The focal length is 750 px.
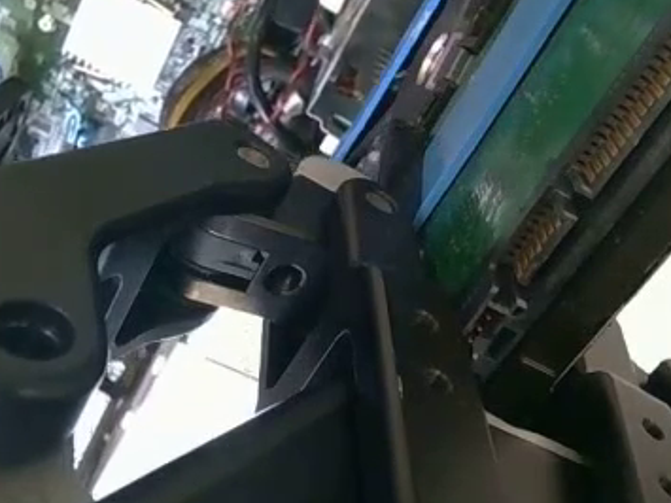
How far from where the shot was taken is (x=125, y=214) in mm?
90

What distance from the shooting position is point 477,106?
127mm

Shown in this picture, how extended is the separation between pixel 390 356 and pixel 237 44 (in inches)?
10.21

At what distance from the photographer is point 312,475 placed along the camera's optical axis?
0.246 ft

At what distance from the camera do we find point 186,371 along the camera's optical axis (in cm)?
29.9

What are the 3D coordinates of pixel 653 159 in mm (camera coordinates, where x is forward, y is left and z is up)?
(91, -40, 12)

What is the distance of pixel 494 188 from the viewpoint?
114 millimetres

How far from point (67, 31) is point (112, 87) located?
33mm

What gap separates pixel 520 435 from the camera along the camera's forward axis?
0.095 m

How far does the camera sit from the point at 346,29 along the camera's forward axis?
0.243 m

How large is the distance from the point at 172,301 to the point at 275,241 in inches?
0.65

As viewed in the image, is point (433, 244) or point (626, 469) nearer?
point (626, 469)

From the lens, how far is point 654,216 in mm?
94

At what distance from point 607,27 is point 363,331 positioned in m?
0.054

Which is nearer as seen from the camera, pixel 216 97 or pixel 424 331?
pixel 424 331

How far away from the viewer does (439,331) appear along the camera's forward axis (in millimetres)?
91

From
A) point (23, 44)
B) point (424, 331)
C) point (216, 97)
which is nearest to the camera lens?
point (424, 331)

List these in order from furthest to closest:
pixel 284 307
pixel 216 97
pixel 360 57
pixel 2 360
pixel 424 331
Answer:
pixel 216 97 > pixel 360 57 > pixel 284 307 > pixel 424 331 > pixel 2 360

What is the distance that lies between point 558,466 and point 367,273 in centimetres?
3.4

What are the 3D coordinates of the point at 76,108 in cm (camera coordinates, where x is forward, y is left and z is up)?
(39.8, 13.2, 7.4)

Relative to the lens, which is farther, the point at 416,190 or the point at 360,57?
the point at 360,57

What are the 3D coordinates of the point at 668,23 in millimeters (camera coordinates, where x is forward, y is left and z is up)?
(87, -41, 28)
